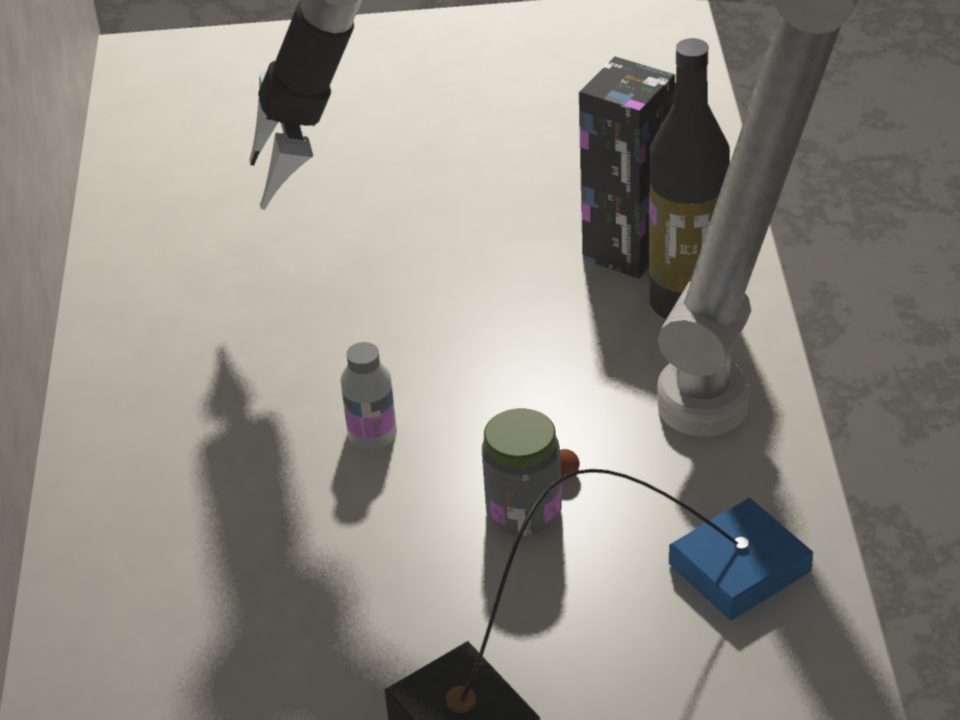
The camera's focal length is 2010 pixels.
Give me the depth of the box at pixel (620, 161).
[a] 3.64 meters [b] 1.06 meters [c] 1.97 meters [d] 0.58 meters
[c]
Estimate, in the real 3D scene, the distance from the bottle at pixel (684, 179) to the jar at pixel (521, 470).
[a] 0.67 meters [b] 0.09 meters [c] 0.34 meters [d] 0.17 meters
[c]
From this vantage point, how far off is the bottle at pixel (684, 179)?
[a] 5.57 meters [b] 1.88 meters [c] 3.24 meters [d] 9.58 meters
[b]
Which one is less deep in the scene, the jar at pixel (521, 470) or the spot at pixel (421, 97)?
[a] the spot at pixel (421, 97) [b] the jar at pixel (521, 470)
[b]
